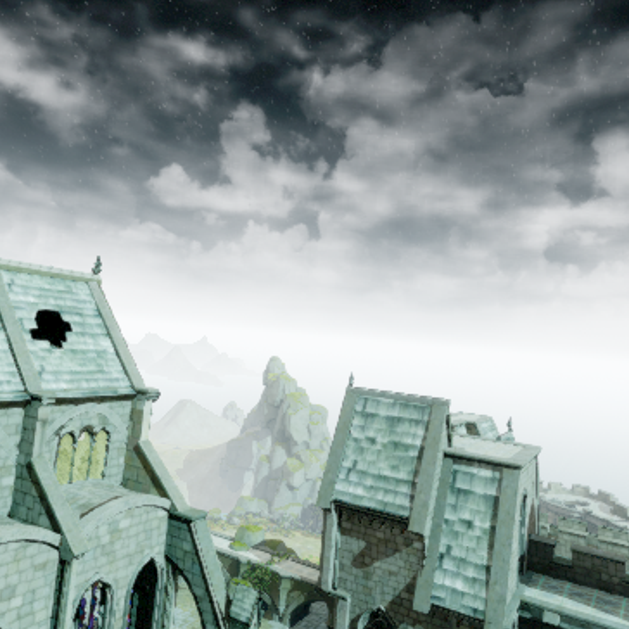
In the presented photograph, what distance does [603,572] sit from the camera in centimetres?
2836

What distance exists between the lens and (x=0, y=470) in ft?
74.4

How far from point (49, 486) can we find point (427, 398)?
57.2 feet

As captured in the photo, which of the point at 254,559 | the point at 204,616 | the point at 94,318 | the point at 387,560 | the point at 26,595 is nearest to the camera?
the point at 26,595

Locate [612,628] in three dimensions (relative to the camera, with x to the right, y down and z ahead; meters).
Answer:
(12.55, 13.20, 24.63)

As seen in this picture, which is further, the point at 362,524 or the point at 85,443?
the point at 85,443

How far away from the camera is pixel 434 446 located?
2695 cm

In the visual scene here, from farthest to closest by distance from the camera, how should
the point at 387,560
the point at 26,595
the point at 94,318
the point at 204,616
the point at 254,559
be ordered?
the point at 254,559
the point at 94,318
the point at 387,560
the point at 204,616
the point at 26,595

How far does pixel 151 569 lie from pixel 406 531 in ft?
39.7

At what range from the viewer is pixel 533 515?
31461mm

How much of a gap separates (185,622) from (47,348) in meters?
41.6

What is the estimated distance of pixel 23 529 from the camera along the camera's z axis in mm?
19960

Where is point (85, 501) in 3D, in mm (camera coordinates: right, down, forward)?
(-9768, 7951, 23961)

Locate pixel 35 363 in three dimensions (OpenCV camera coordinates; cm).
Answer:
(-1251, 220, 2471)

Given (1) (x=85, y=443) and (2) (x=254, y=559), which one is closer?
(1) (x=85, y=443)

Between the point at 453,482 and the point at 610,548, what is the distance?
2491 centimetres

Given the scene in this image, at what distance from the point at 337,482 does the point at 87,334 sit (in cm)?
1480

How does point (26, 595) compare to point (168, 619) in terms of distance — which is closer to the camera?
point (26, 595)

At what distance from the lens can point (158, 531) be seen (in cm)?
2591

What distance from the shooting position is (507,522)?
25418mm

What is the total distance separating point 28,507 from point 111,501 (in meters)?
3.16

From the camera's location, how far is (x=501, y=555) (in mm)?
24916

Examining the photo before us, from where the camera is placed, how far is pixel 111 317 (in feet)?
99.5
